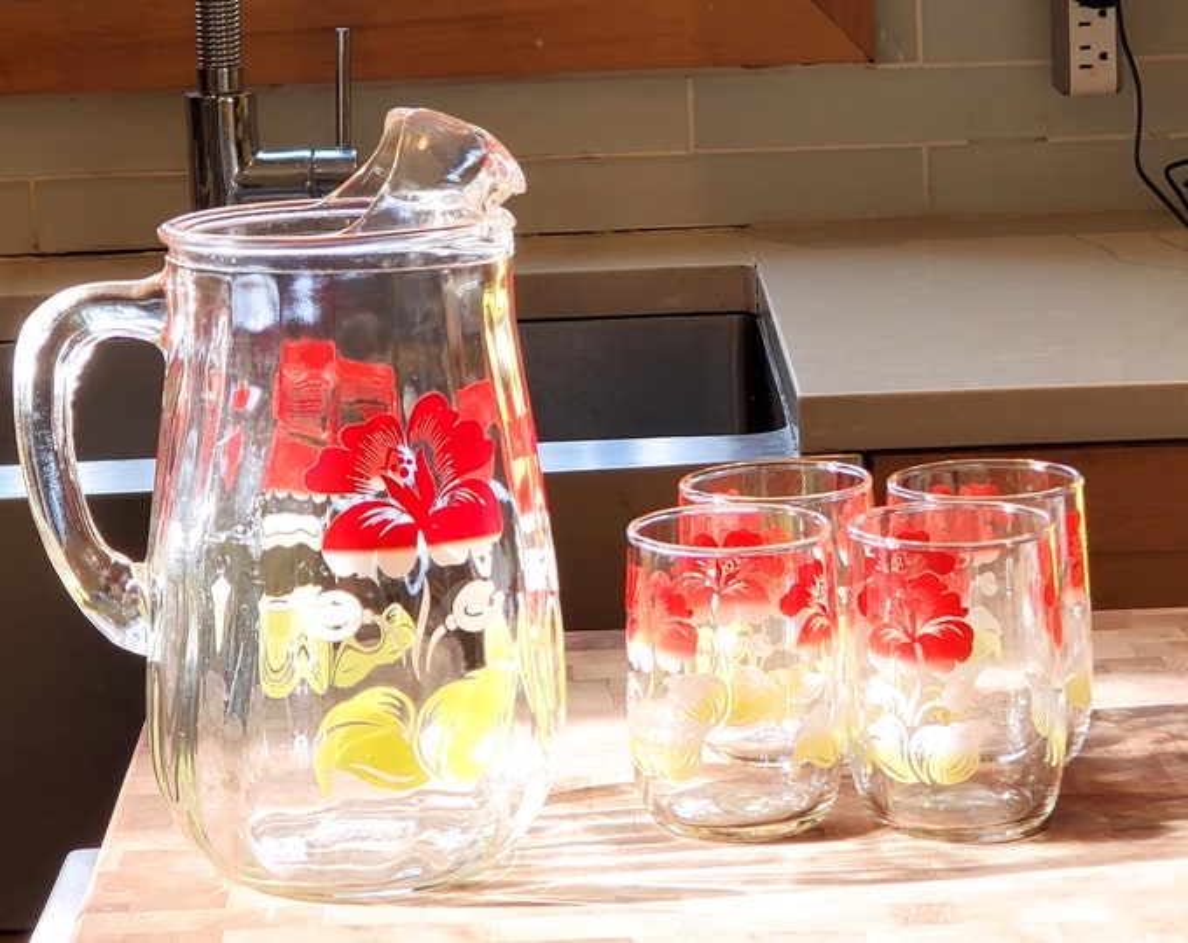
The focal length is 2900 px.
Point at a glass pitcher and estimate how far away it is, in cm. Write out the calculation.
Position in the image: (329, 523)
Edges: (308, 201), (350, 893)
Apparent size = √((350 − 308)² + (893 − 201)²) = 693 px
True size ≈ 20.3 cm
Distance from the camera = focal length × true size / apparent size = 2900 × 20.3 / 693 = 84.9 cm
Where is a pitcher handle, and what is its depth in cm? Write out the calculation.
Position in the image: (55, 444)
Edges: (72, 290), (110, 640)
Apparent size = √((110 − 72)² + (640 − 290)²) = 352 px
True size ≈ 10.6 cm
Distance from the camera = focal length × true size / apparent size = 2900 × 10.6 / 352 = 87.3 cm
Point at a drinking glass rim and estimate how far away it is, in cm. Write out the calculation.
Position in the image: (727, 512)
Edges: (628, 531), (832, 528)
Apparent size = √((832 − 628)² + (531 − 528)²) = 204 px
True size ≈ 6.2 cm
Distance from the camera = focal length × true size / apparent size = 2900 × 6.2 / 204 = 88.1 cm
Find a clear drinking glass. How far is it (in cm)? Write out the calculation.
Position in the image: (734, 671)
Edges: (724, 507), (741, 839)
Apparent size = √((741 − 724)² + (839 − 507)²) = 332 px
True size ≈ 10.1 cm
Distance from the camera = focal length × true size / apparent size = 2900 × 10.1 / 332 = 88.2 cm
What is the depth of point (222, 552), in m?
0.85
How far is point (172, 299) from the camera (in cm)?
86.4
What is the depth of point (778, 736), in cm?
88.0
